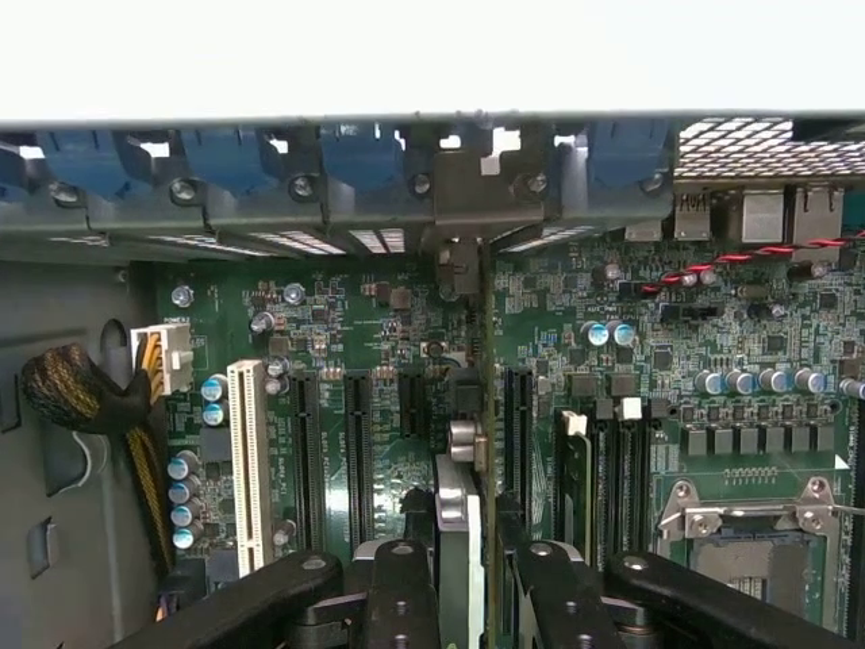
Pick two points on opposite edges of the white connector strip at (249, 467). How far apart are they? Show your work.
Physical size ≈ 1.3 cm
Opposite edges: (232, 468), (268, 467)
Apparent size = √((268 − 232)² + (468 − 467)²) = 36 px
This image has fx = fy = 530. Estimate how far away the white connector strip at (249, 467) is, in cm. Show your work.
Distance = focal length × physical size / apparent size = 530 × 1.3 / 36 = 19.1 cm
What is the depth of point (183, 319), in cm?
20.0
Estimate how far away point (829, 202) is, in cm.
17.6
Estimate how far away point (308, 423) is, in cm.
20.2
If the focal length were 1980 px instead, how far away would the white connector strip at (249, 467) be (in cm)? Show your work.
Distance = focal length × physical size / apparent size = 1980 × 1.3 / 36 = 71.5 cm
